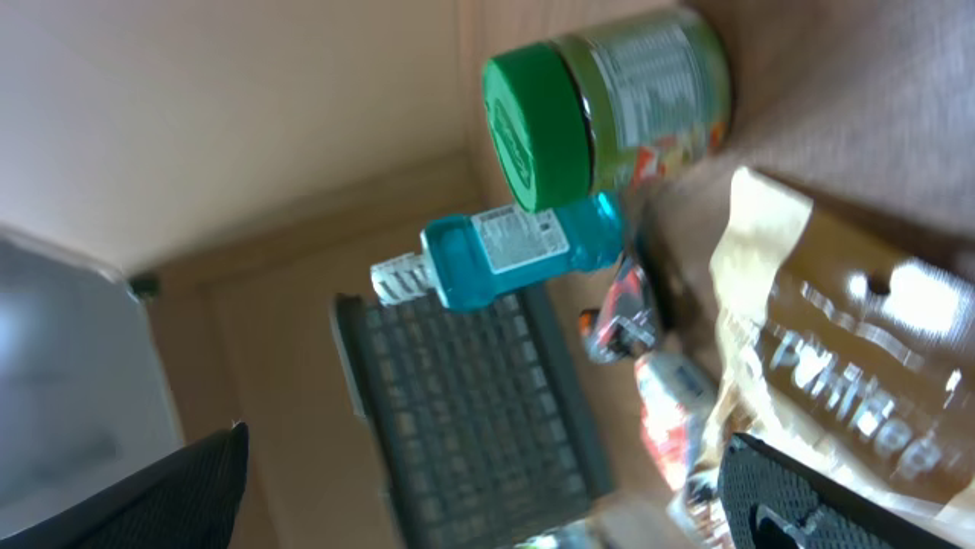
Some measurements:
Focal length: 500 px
Which way, leftward or rightward in the camera's view, must the green-lidded jar be slid to knock into the packet seen at <847, 319>?
[A] rightward
[B] leftward
A
In a top-to-bottom list of what's in the photo, would the green-lidded jar be placed after the blue bottle seen at <506, 249>?
[A] no
[B] yes
A
If air were blown at the packet seen at <847, 319> from the outside inward toward the photo's middle, which way would the packet seen at <847, 319> be pushed, right or left?
[A] right
[B] left
B
In pixel coordinates where y counts downward from the top row, which of the green-lidded jar or the packet seen at <847, 319> has the smaller y value?
[A] the green-lidded jar
[B] the packet
A
